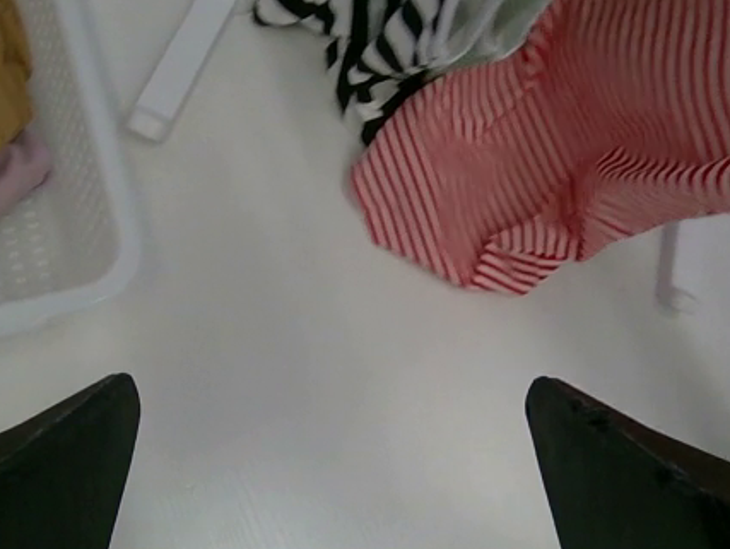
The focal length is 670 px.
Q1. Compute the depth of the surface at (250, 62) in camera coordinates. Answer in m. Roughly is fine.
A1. About 0.58 m from the camera.

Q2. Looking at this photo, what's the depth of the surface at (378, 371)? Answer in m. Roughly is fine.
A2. 0.52 m or so.

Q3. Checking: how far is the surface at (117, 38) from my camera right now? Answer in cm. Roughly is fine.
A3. The camera is 54 cm from the surface at (117, 38).

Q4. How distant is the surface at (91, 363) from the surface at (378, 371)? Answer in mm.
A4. Estimated: 210 mm.

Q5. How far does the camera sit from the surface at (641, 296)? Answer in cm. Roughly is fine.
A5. 64 cm from the camera.

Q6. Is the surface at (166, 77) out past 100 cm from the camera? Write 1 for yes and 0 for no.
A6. 0

